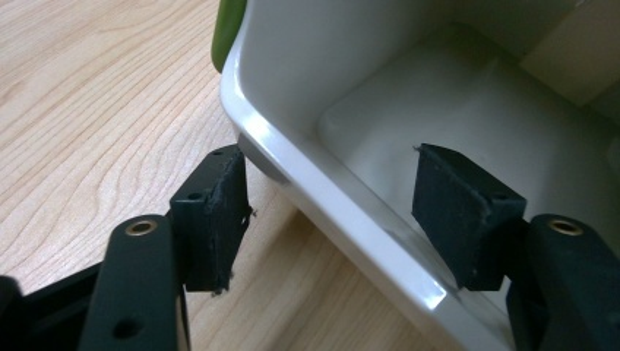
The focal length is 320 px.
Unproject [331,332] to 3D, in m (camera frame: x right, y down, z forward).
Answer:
(0.008, 0.057, 0.114)

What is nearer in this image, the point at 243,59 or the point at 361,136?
the point at 243,59

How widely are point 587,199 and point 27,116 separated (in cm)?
25.2

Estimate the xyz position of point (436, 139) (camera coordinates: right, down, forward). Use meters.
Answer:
(0.058, -0.017, 0.145)

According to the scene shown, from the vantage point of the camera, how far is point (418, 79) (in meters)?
0.162

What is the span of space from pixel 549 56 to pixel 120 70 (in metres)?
0.212

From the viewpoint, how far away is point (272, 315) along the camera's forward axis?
0.115m

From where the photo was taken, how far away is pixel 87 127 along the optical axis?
5.59 inches

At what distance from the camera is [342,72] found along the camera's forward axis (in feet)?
0.453

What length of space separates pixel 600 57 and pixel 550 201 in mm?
69

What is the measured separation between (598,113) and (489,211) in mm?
144

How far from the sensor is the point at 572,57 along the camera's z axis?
0.488 feet

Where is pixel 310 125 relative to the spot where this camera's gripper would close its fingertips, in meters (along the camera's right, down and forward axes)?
(-0.004, -0.018, 0.033)

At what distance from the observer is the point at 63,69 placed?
154 millimetres

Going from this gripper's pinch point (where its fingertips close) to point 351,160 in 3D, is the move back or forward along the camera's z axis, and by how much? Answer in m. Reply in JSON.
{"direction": "forward", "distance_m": 0.033}

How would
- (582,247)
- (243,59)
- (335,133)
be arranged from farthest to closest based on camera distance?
(335,133) > (243,59) > (582,247)

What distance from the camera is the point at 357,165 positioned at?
0.460 feet

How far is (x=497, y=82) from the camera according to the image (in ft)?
0.540

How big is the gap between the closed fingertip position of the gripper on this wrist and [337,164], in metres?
0.028

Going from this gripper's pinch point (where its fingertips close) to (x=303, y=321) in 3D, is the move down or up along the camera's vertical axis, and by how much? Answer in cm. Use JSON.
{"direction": "down", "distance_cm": 5.8}

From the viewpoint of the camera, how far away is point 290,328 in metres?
0.114

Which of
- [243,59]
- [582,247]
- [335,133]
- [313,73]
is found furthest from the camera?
[335,133]

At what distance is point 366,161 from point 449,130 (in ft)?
0.144

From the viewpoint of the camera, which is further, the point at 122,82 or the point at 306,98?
the point at 122,82

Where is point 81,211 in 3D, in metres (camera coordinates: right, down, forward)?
(-0.092, 0.014, 0.126)

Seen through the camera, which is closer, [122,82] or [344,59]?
[344,59]

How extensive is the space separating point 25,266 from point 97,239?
0.97 inches
